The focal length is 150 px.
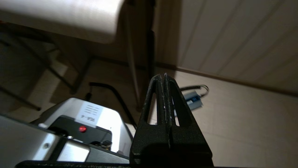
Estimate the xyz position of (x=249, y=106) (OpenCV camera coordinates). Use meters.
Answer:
(0.719, 0.158, 1.089)

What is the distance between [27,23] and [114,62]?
0.95 m

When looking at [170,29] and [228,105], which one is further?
[228,105]

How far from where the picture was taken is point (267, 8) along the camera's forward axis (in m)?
0.60

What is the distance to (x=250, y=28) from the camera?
2.300ft

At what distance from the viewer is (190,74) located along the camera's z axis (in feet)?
3.81

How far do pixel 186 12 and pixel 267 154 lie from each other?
1012 mm

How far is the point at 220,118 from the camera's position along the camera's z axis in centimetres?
105.2

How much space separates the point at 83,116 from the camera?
0.70 meters

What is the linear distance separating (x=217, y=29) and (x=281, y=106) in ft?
2.76

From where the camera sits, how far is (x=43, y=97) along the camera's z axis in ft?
3.52

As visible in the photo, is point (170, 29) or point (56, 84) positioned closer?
point (170, 29)

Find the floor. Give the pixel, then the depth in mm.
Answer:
(244,111), 1072 mm

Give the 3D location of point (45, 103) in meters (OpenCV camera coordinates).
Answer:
(-0.747, 0.140, 1.047)

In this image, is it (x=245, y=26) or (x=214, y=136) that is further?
(x=214, y=136)

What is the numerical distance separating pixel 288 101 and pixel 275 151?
39.7 cm

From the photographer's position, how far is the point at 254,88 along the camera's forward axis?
1.14 metres

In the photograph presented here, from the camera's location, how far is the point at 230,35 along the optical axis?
0.76m
